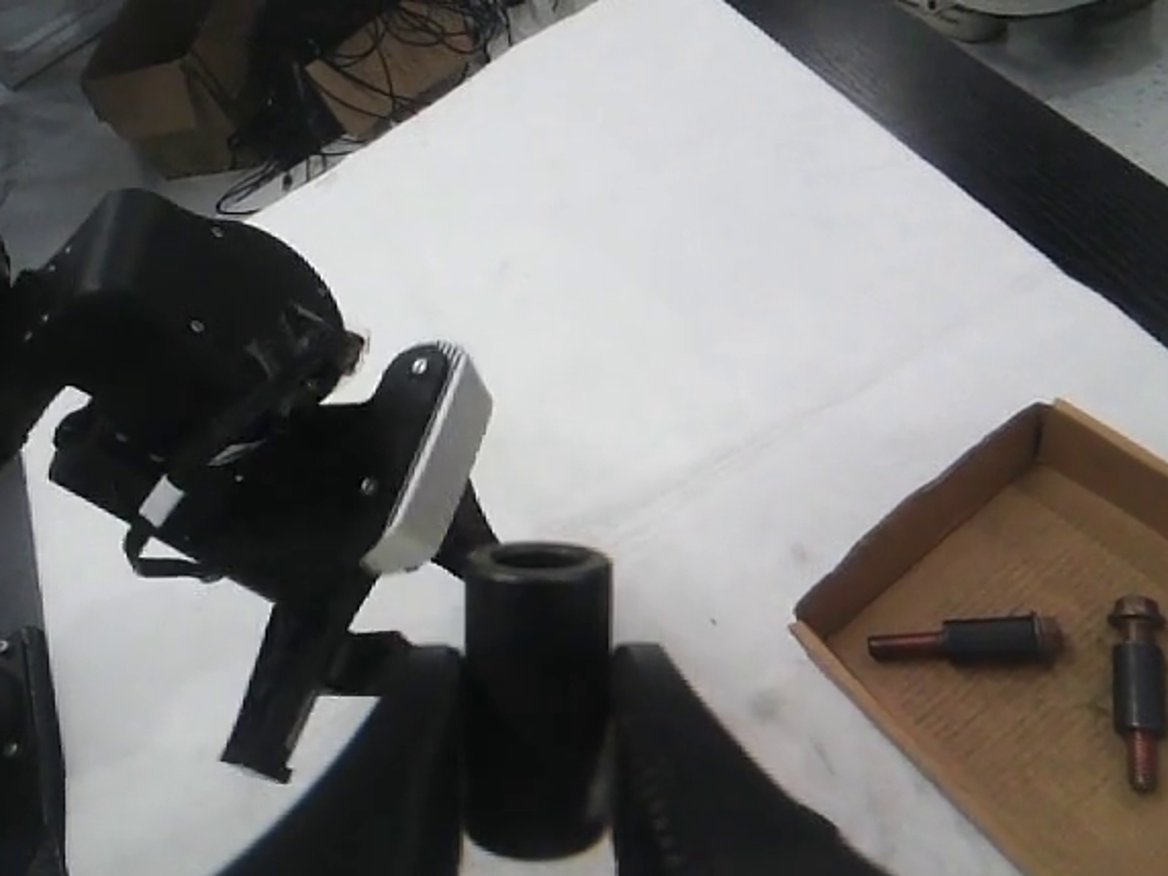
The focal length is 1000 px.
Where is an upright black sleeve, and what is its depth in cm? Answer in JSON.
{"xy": [538, 627], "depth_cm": 10.7}
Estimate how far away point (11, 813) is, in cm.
55.4
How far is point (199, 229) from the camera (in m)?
0.269
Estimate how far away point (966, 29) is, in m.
1.628
